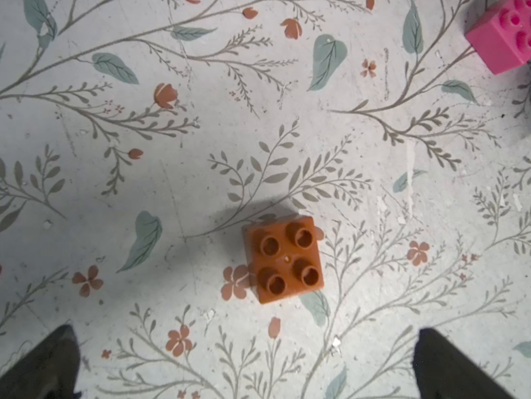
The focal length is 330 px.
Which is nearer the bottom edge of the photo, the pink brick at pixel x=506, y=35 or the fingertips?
the fingertips
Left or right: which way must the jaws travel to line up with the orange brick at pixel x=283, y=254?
right
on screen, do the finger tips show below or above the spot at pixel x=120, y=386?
above
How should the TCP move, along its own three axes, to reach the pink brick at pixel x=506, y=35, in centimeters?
right: 14.4cm / up: 6.3cm / forward: 13.6cm
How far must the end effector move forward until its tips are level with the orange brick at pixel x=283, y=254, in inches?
about 2.1in
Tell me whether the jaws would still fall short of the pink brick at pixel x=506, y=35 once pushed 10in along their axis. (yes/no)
no
